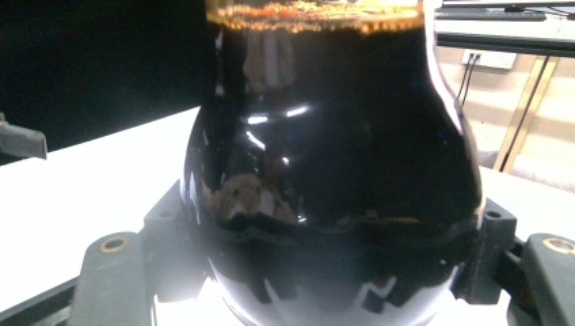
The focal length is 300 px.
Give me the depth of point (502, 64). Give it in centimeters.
That's 117.4 centimeters.
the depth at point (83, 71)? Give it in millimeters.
Point (83, 71) sits about 660 millimeters away.
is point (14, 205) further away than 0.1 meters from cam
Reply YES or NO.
YES
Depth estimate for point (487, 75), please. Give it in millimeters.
About 1220 millimeters.
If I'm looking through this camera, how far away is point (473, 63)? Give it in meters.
It's 1.224 meters away.
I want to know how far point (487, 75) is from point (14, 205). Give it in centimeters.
The distance is about 150.5 centimeters.
